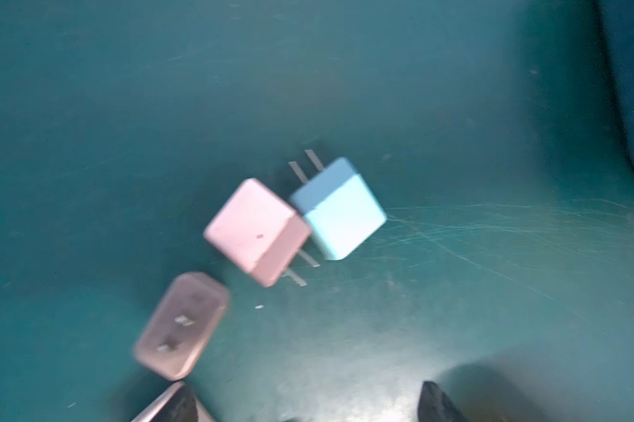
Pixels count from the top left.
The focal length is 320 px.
**Would turning the camera left reduce the error in centring the upturned pink plug at <181, 324>?**
Yes

**If a laser dot intended for the upturned pink plug at <181, 324> fell on the blue plug at <339, 209>, would the dot be off to the left or right of where it should be?**
Right

